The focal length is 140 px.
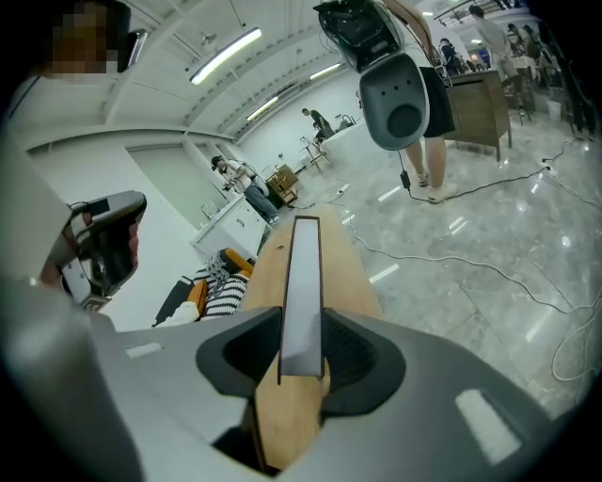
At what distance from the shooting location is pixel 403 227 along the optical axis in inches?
31.52

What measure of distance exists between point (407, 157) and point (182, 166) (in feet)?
11.00

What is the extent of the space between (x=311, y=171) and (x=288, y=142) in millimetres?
1217

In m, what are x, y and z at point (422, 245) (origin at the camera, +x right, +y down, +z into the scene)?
(0.636, 0.046, 0.641)

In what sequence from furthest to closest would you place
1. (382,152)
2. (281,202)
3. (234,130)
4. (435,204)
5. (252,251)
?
(234,130) > (281,202) > (382,152) > (252,251) > (435,204)

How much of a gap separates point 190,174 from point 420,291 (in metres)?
3.17

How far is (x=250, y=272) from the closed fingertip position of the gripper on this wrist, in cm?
101.4

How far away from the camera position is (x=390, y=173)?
4.310 ft

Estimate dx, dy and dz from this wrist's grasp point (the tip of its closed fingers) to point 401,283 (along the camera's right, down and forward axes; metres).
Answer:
(0.471, 0.174, 0.488)

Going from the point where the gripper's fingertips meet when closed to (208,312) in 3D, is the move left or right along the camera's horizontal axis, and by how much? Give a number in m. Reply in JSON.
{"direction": "left", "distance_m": 0.614}

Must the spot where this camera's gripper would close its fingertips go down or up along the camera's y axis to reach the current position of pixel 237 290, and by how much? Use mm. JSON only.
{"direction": "down", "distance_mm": 283}

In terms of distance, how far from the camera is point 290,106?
10.596 ft

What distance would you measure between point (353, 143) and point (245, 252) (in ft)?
7.29

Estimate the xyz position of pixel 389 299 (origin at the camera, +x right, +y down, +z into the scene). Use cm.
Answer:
(39.6, 29.5, 57.7)

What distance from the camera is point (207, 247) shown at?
4.407 ft

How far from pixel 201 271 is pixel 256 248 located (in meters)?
0.68

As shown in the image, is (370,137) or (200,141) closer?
(370,137)

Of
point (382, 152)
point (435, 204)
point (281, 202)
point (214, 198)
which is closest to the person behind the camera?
point (435, 204)

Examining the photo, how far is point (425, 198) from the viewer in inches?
32.46

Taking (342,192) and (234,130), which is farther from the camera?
(234,130)

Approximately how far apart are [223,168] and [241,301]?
74.73 inches

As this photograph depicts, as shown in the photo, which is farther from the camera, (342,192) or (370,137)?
(370,137)

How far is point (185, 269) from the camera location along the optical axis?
1.10 m

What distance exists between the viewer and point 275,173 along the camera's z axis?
2493mm

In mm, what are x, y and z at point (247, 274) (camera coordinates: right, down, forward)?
(-414, 272, 970)

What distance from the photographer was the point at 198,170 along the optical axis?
2.20 meters

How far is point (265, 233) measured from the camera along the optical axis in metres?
2.16
